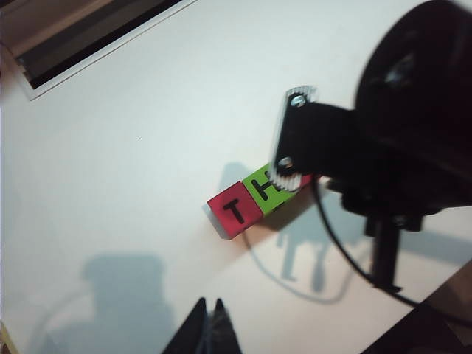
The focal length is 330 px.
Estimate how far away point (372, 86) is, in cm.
16.2
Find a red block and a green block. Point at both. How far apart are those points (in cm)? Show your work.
Red block: at (233, 206), depth: about 40.9 cm
Green block: at (268, 197), depth: about 41.1 cm
Offset in the image plane: about 4.4 cm
Depth offset = 41.1 - 40.9 = 0.2 cm
Straight-line distance = sqrt(offset in the image plane^2 + depth offset^2) = sqrt(4.4^2 + 0.2^2) = 4.4 cm
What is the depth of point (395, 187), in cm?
21.7
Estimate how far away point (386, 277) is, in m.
0.231
